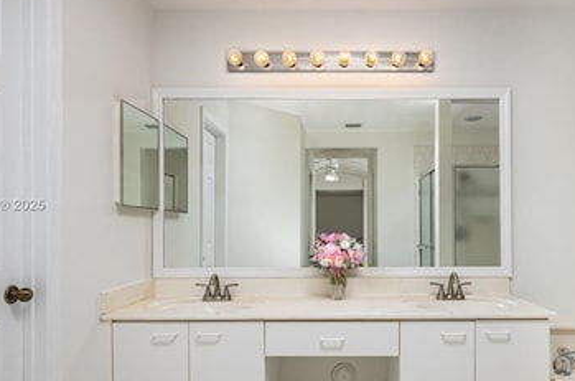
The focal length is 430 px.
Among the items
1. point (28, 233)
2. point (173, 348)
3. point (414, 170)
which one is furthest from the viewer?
point (414, 170)

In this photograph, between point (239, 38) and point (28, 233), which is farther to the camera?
point (239, 38)

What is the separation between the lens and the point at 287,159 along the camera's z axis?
2.46 metres

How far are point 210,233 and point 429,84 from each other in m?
1.47

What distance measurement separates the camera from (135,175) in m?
2.24

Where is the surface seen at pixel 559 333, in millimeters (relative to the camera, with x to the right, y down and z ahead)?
(1381, 730, 1961)

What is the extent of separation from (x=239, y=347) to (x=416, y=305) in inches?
33.5

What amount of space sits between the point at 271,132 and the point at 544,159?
153cm

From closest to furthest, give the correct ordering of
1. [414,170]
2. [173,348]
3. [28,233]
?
[28,233], [173,348], [414,170]

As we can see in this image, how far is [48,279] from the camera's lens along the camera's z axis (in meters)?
1.65

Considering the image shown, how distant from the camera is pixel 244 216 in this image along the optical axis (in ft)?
8.09

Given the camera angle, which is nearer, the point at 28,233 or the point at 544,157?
the point at 28,233

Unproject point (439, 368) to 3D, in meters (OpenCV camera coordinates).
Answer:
(0.67, 0.78, 1.78)

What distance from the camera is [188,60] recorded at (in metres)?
2.53

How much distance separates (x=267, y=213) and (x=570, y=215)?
5.51 ft

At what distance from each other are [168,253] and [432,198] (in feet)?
4.83

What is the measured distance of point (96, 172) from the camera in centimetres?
196

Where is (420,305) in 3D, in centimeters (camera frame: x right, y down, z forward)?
(67, 58, 205)

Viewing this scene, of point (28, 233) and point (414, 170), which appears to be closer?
point (28, 233)

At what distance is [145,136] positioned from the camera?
2.35 meters

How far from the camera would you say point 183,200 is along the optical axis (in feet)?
8.20

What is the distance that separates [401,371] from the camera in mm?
1801

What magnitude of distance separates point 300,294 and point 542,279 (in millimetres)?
1339
